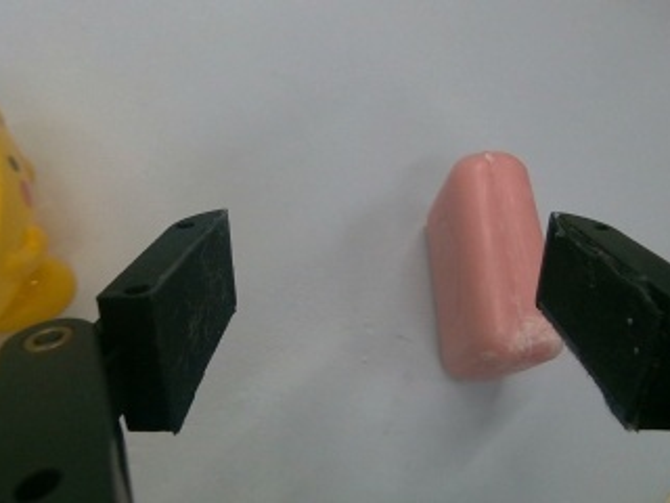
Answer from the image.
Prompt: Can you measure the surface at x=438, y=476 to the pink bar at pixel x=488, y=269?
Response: 8.1 cm.

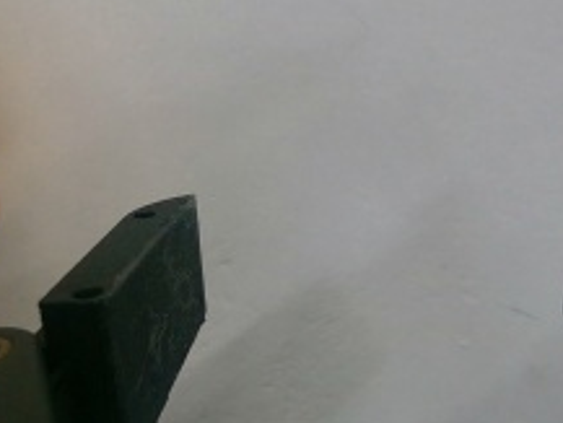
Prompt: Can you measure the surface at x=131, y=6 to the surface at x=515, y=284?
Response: 14.3 cm.

